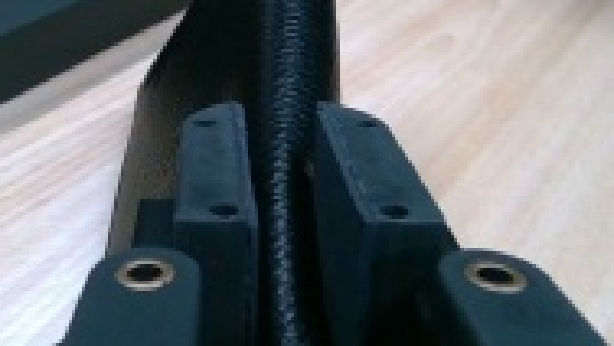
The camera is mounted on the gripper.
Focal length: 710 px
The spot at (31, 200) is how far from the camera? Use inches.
Its depth is about 8.4 in.
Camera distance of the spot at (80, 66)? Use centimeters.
The depth is 26.6 cm.
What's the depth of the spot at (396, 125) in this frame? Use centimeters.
Roughly 27.4 cm from the viewpoint.
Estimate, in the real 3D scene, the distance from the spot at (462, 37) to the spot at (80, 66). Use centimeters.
My estimate is 17.0 cm.
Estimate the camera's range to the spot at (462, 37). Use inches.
It's 12.9 in away.
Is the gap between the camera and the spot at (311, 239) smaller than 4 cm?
No
